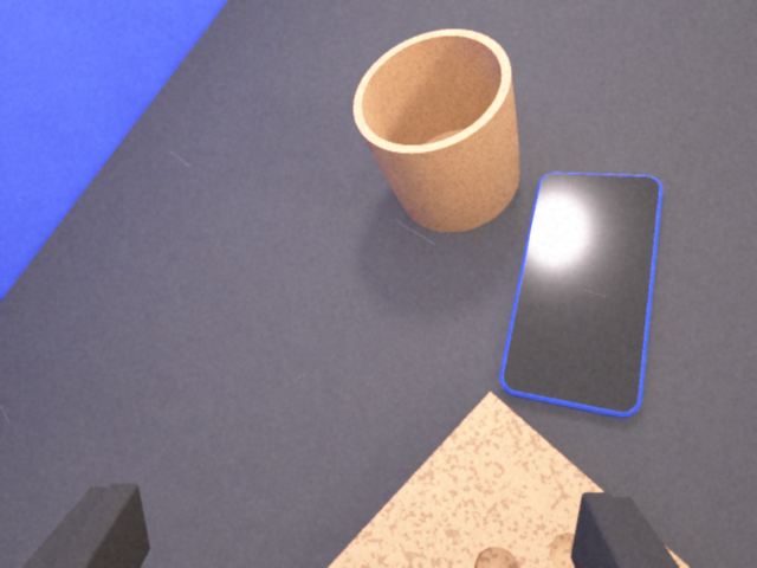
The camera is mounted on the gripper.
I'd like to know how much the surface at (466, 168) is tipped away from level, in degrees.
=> 89 degrees
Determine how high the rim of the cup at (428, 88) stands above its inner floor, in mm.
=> 82 millimeters
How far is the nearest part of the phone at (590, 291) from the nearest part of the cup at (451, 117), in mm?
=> 14 millimeters
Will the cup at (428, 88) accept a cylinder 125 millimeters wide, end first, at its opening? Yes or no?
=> no
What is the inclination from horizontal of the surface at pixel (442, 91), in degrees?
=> 89 degrees
